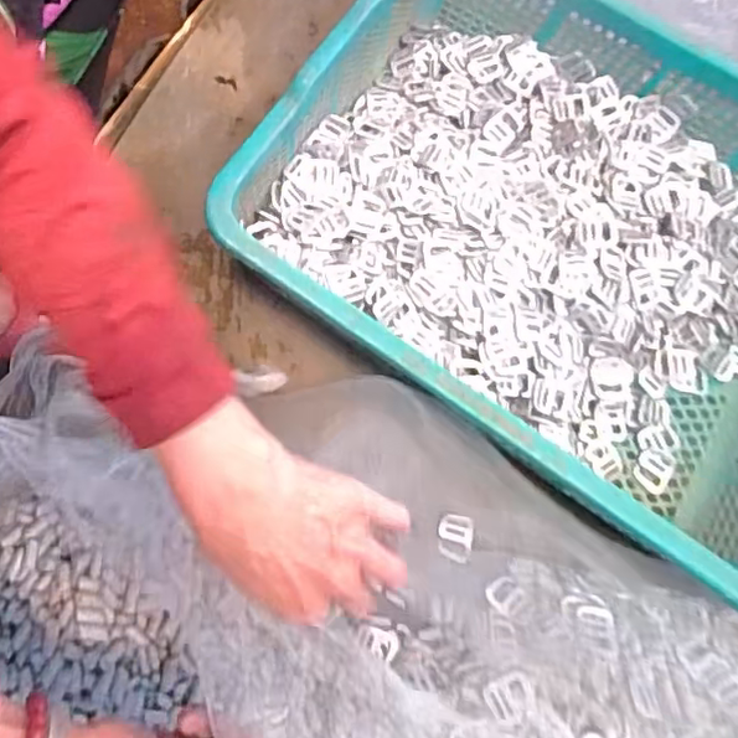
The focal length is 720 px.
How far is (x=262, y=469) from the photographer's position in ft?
1.13

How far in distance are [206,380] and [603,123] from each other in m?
0.49

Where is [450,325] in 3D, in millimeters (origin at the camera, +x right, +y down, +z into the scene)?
(60, -40, 599)

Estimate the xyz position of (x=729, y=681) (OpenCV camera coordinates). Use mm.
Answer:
(237, 203, 605)

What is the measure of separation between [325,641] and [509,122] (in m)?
0.45

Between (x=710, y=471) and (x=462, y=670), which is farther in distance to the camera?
(x=710, y=471)

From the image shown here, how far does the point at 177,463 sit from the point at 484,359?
0.33m

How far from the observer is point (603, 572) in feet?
2.00

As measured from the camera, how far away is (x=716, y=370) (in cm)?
69.1

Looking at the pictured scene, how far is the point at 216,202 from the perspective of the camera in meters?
0.49

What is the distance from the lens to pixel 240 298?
0.61 m

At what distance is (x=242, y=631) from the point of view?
0.55 m

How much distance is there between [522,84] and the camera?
664 mm

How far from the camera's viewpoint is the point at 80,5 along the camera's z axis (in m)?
0.33

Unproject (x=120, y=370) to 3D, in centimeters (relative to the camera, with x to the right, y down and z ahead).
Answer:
(-11.0, 0.0, 30.8)

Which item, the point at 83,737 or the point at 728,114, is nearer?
the point at 83,737

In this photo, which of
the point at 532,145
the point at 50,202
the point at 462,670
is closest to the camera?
the point at 50,202

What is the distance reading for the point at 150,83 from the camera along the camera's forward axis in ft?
2.04

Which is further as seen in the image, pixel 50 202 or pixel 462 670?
pixel 462 670

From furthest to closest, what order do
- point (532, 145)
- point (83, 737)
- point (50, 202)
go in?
point (532, 145)
point (83, 737)
point (50, 202)

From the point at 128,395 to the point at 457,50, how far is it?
51.6cm

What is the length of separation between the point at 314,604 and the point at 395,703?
0.22 metres

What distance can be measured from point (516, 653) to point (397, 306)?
257mm
